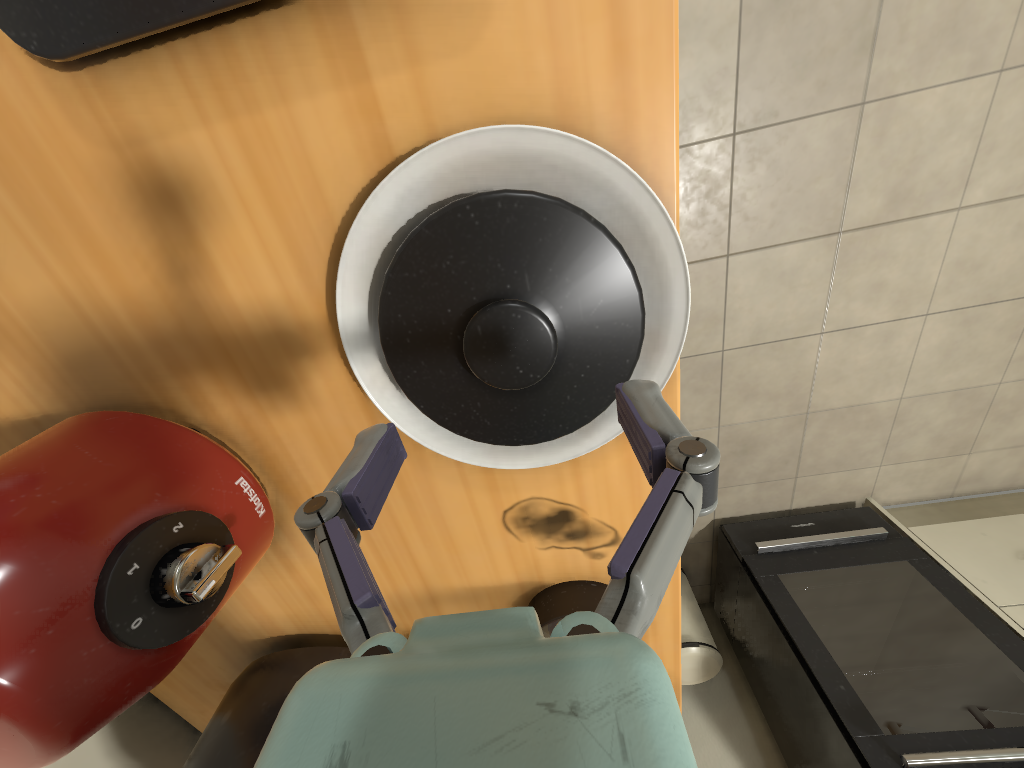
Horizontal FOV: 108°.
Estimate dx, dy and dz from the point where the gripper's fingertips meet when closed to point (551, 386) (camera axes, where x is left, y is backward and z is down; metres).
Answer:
(-0.025, -0.088, -0.014)

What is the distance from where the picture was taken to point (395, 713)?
4.7cm

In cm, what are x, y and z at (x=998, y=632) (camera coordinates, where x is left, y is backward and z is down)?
(-133.2, -102.0, 68.0)

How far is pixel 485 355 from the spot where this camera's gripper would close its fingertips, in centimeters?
7.3

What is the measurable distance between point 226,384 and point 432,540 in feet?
0.649

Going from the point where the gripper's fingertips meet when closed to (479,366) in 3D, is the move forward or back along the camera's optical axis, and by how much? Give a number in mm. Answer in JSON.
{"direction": "forward", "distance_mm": 69}

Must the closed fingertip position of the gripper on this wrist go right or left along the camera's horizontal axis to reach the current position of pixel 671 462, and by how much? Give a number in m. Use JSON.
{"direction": "right", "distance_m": 0.040}

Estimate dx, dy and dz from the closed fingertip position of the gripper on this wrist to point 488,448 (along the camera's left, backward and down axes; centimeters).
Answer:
(1.4, -13.0, 2.9)

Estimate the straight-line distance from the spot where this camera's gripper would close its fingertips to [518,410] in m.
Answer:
0.096

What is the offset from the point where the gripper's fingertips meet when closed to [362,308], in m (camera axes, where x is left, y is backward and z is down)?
(0.084, -0.086, -0.059)

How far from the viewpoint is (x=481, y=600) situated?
36.1 cm

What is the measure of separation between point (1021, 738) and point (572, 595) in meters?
1.370

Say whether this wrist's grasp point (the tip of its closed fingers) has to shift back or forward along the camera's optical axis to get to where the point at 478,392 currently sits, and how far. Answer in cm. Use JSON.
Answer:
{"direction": "forward", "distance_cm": 9.0}

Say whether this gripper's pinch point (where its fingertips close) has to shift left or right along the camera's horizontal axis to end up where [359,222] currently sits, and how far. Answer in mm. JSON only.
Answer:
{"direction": "left", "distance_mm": 75}

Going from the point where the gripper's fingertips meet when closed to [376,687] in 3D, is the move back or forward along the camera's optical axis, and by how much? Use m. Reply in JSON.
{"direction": "back", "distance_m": 0.079}

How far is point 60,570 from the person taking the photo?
181mm

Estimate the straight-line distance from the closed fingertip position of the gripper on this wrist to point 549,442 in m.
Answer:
0.133

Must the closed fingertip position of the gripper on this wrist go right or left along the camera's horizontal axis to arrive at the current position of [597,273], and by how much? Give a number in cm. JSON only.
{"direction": "right", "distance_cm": 4.5}

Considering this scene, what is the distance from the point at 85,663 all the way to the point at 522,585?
280mm

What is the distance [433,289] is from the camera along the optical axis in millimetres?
192
